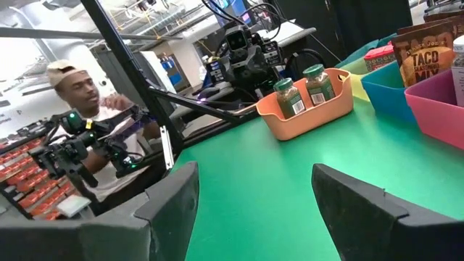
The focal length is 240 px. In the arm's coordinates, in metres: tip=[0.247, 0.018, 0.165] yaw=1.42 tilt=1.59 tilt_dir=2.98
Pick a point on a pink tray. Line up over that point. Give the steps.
Pink tray: pixel (448, 113)
Spot straight below the gripper: below the picture
Gap right in the picture ~ 0.208 m
Gap up in the picture ~ 0.171 m
Picture right, in the arm's axes = (cos(yaw), sin(yaw)) = (cos(1.42), sin(1.42)) = (0.150, 0.989)
Picture up, in the arm's axes = (-sin(yaw), cos(yaw)) = (-0.989, 0.150)
Move = gap right * picture right + gap up * picture up = 0.208 * (0.150, 0.989) + 0.171 * (-0.989, 0.150) = (-0.138, 0.231) m
New position = tip + move = (0.247, 0.018) + (-0.138, 0.231) = (0.109, 0.249) m
Distance to move = sqrt((-0.138)**2 + 0.231**2) = 0.269 m
Lined up before the move (within 0.02 m)? 0.269 >= 0.02, so no
